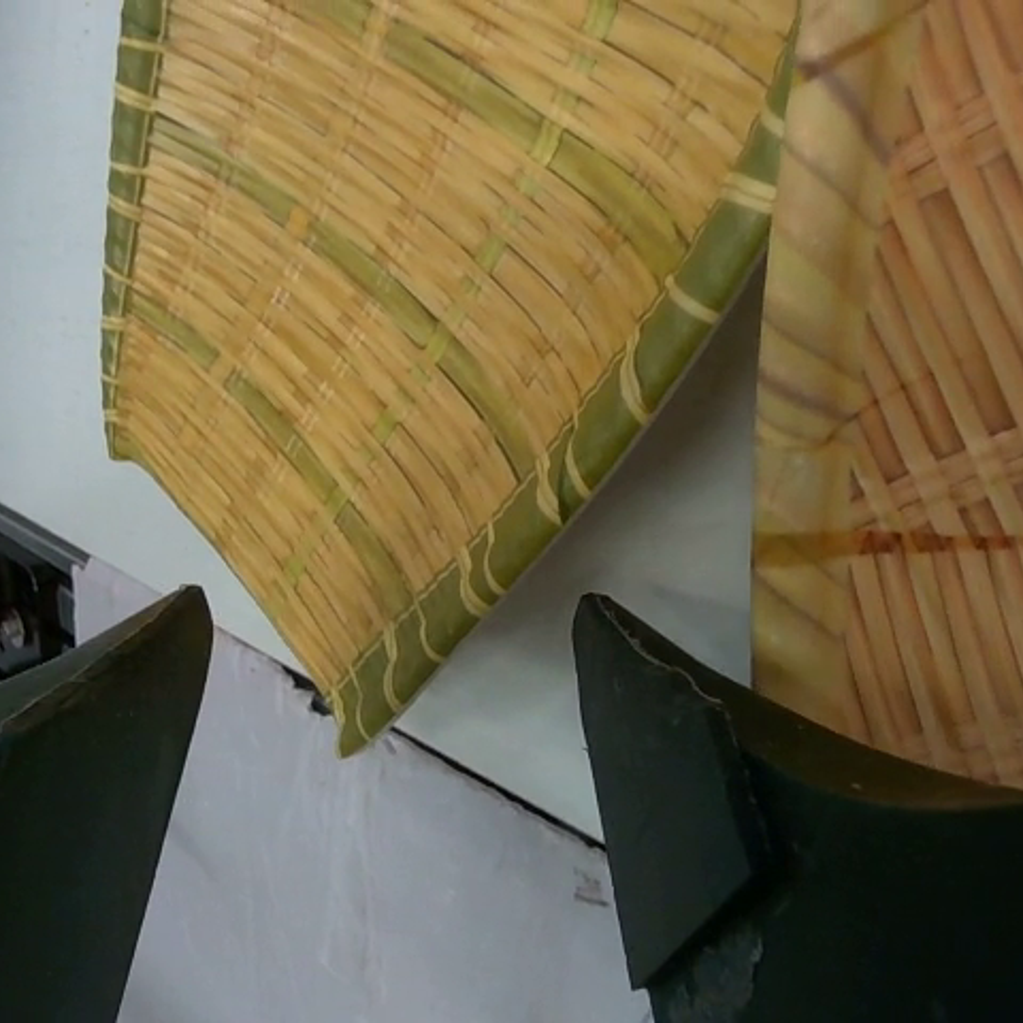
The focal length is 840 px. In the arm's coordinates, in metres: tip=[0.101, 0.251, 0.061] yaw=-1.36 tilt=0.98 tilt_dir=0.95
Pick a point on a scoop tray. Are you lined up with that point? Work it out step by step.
Scoop tray: at (386, 280)
Going straight down, the gripper lands at: (448, 599)
Gap right in the picture ≈ -0.038 m
Gap up in the picture ≈ 0.061 m
Picture right, in the arm's axes = (cos(yaw), sin(yaw)) = (cos(-1.36), sin(-1.36)) = (0.209, -0.978)
Picture up, in the arm's axes = (-sin(yaw), cos(yaw)) = (0.978, 0.209)
Move = gap right * picture right + gap up * picture up = -0.038 * (0.209, -0.978) + 0.061 * (0.978, 0.209) = (0.052, 0.050) m
Target = tip + move = (0.101, 0.251) + (0.052, 0.050) = (0.153, 0.301) m
Distance to move = sqrt(0.052^2 + 0.050^2) = 0.072 m
Lined up (within 0.02 m)? 0.072 >= 0.02, so no
